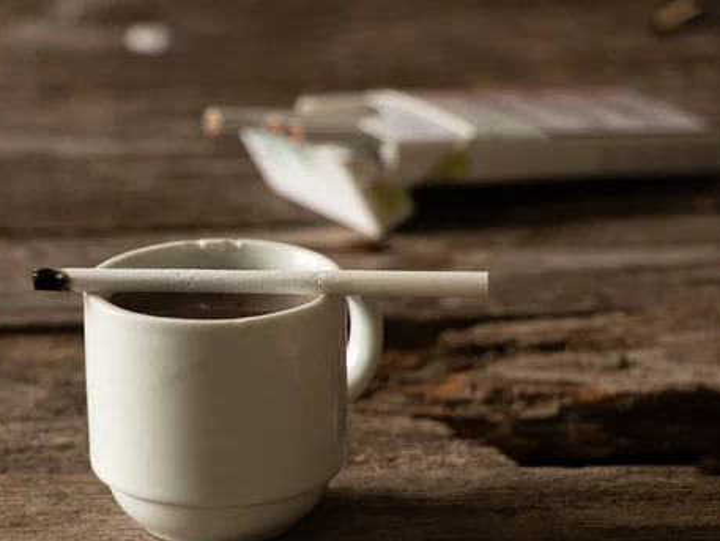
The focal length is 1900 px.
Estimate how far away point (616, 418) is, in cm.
46.7
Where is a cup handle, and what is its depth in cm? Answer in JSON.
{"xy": [363, 344], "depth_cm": 41.8}
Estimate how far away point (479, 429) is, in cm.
46.6
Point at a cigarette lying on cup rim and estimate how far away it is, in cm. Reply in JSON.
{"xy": [263, 281], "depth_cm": 39.1}
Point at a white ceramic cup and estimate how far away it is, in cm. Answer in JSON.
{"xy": [224, 401], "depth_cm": 38.7}
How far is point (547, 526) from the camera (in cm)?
41.5
